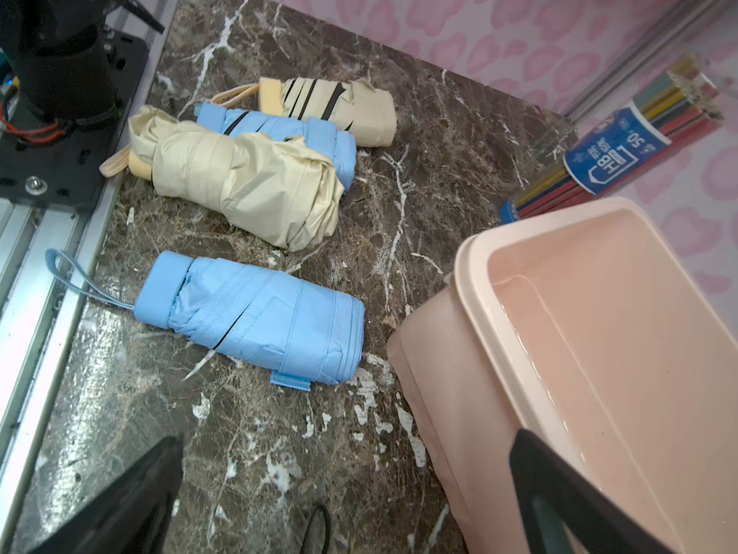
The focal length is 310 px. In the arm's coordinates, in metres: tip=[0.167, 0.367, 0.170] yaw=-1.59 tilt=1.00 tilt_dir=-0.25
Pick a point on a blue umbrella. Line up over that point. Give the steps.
Blue umbrella: pixel (258, 322)
Where the gripper would land: (264, 456)
Offset right in the image ~ -0.021 m
Offset up in the image ~ 0.079 m
Image right, in the arm's axes = (cos(yaw), sin(yaw)) = (cos(-1.59), sin(-1.59)) = (-0.019, -1.000)
Image up, in the arm's axes = (-sin(yaw), cos(yaw)) = (1.000, -0.019)
Move = offset right * image right + offset up * image up = -0.021 * (-0.019, -1.000) + 0.079 * (1.000, -0.019) = (0.079, 0.019) m
Target = tip + move = (0.167, 0.367) + (0.079, 0.019) = (0.246, 0.386) m
Length of the move = sqrt(0.079**2 + 0.019**2) = 0.081 m
Lined up already (within 0.02 m)? 0.081 >= 0.02, so no
